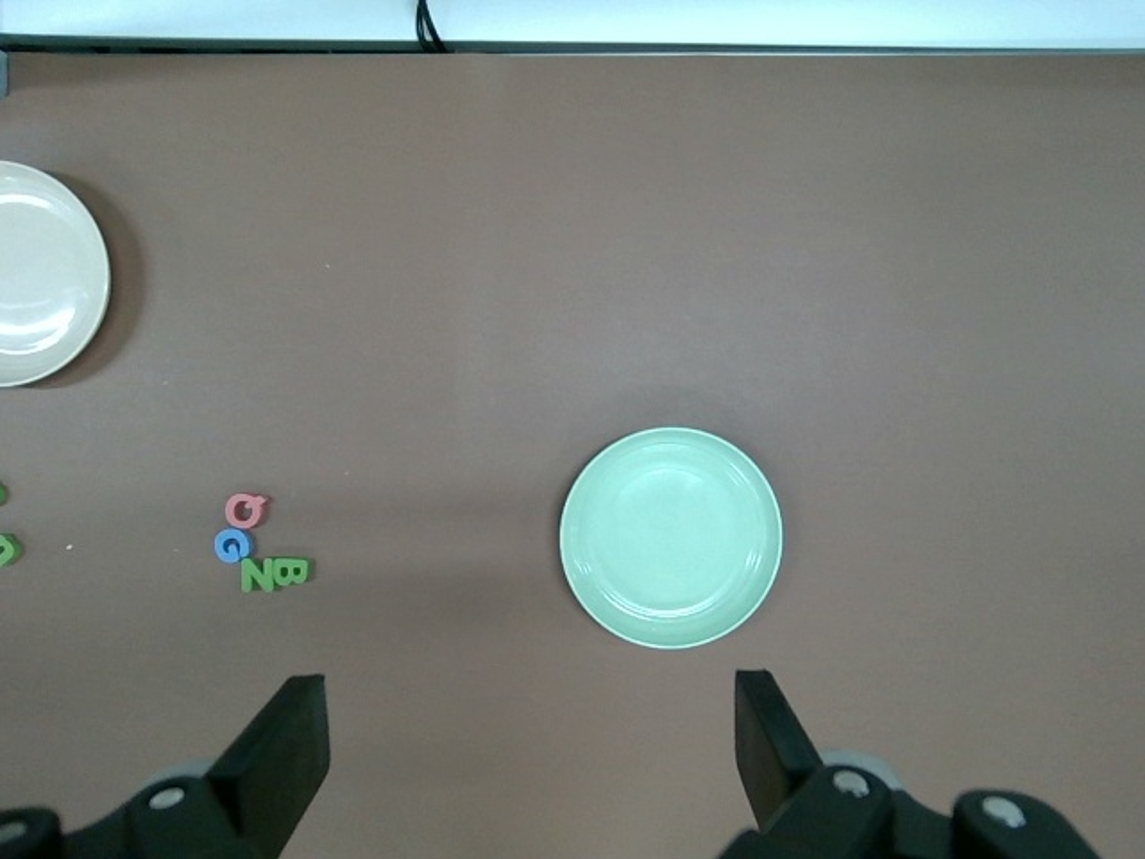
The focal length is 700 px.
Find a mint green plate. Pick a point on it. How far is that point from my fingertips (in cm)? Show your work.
Where the fingertips would meet: at (531, 684), depth ≈ 16.4 cm
Mint green plate: at (670, 523), depth ≈ 63.4 cm
Ahead = object depth - fingertip depth = 63.4 - 16.4 = 47.0 cm
Right of the fingertips ≈ 9.6 cm
Down from the fingertips ≈ 2.3 cm
Distance = √(ahead² + right² + down²) = √(47.0² + 9.6² + 2.3²) = 48.0 cm
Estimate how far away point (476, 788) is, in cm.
64.4
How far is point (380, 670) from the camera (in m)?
0.641
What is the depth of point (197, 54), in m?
0.625
